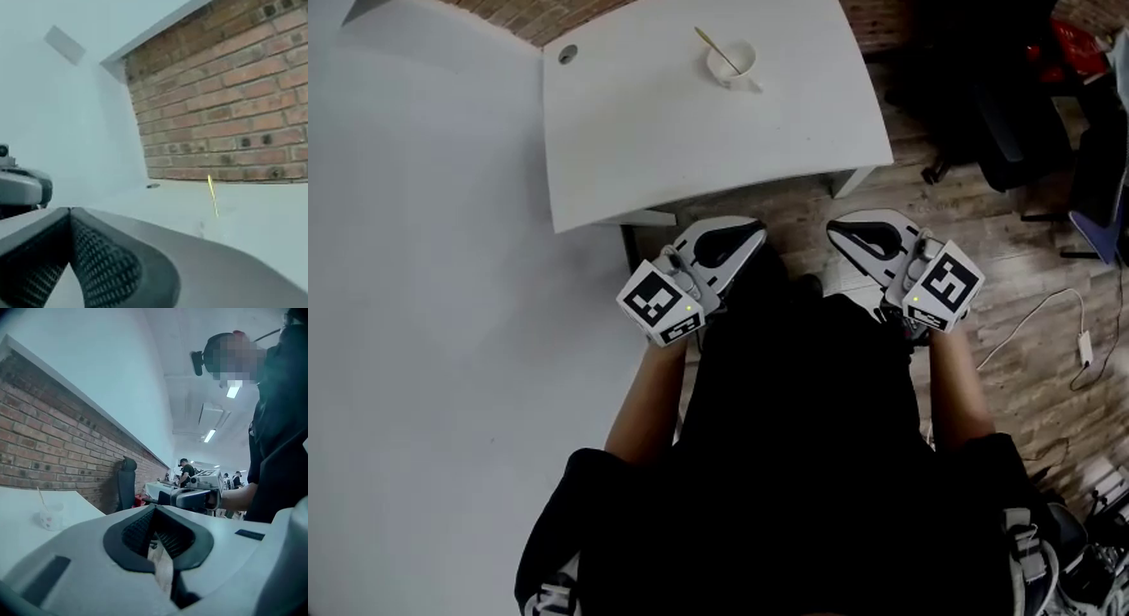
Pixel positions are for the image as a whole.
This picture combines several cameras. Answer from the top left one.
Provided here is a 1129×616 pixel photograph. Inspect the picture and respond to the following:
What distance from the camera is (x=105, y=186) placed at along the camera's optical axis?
99.4cm

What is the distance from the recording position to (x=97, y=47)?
855 mm

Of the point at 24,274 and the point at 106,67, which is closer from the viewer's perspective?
the point at 24,274

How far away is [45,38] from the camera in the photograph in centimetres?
78.4

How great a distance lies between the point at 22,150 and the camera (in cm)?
72.9

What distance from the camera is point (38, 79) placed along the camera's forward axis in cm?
78.5

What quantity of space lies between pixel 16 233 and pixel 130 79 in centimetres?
103.7

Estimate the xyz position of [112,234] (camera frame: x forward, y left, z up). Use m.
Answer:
(0.079, 0.015, -0.034)

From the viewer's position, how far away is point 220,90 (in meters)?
0.758

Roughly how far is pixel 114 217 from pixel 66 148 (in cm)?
90.6

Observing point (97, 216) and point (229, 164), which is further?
point (229, 164)

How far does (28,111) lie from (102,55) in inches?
18.70

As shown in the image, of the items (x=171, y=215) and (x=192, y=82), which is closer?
(x=171, y=215)

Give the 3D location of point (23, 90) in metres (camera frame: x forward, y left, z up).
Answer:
(0.726, 0.611, 0.302)

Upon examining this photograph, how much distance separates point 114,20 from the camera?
753 mm

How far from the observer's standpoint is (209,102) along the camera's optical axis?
31.52 inches

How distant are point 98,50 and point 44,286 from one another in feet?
3.284
